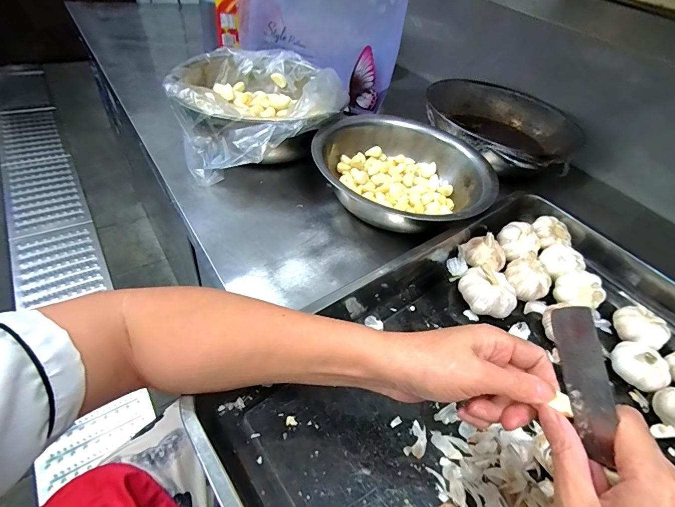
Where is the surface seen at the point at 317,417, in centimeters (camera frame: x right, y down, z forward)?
(-1.9, 15.7, 33.6)

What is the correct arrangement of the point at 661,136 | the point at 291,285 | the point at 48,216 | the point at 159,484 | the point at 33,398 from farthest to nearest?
the point at 48,216 > the point at 661,136 > the point at 159,484 > the point at 291,285 > the point at 33,398

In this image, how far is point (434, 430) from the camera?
0.342m

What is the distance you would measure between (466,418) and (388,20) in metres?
0.742

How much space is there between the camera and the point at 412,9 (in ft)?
3.708

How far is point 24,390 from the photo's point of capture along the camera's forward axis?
205mm

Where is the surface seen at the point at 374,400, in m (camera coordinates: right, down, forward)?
(0.037, 0.149, 0.356)

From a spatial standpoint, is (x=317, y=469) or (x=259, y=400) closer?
(x=317, y=469)

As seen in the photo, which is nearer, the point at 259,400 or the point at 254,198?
the point at 259,400

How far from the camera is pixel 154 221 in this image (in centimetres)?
173.0

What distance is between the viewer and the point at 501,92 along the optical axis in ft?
2.637

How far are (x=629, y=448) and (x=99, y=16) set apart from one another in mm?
1634

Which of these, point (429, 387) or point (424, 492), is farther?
point (424, 492)

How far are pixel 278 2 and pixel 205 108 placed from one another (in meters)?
0.400

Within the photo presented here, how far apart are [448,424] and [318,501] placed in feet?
0.471

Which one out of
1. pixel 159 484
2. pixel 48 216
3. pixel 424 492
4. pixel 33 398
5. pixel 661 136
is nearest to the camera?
pixel 33 398

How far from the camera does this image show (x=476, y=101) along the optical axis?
0.777 m

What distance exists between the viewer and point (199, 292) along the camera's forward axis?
285 mm

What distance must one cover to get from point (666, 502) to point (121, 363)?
1.116 ft

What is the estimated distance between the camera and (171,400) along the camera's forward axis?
67.8cm

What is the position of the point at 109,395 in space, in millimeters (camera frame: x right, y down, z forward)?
(-178, 111, 274)

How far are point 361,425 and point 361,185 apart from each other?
0.356 m

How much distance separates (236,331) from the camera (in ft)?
0.872
